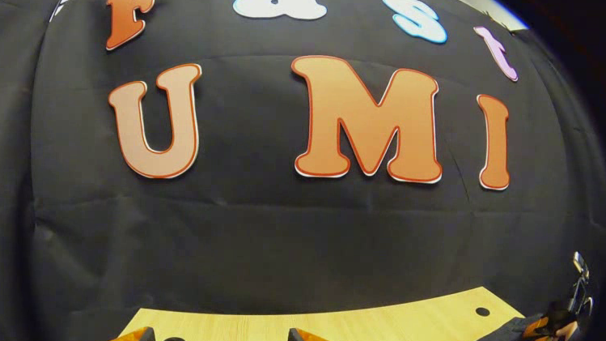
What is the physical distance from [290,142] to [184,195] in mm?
299

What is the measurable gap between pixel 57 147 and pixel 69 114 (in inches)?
4.61

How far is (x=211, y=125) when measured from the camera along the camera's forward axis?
585 mm

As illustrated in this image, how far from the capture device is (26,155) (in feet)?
1.402

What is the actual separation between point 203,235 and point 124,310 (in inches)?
16.14

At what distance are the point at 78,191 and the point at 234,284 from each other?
553mm

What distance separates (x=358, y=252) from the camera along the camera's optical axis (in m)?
0.621

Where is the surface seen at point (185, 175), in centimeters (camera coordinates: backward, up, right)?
(-58.9, -0.7, -28.5)

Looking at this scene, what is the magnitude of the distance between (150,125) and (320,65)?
45.9 cm

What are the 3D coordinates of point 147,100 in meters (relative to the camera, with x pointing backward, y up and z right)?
(-0.578, 0.233, -0.385)

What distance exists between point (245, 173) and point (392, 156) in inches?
13.99

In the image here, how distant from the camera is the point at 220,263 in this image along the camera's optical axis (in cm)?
59.6

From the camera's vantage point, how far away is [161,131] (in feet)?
1.920

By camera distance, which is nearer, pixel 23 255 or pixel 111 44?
pixel 23 255

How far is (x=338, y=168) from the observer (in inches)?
23.63

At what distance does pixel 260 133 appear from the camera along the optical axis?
59.1 centimetres

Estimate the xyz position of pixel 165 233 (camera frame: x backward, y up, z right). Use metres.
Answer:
(-0.589, -0.182, -0.358)

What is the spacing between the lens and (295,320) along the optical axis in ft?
1.906

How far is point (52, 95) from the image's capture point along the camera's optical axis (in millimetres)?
479

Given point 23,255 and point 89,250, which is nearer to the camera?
point 23,255
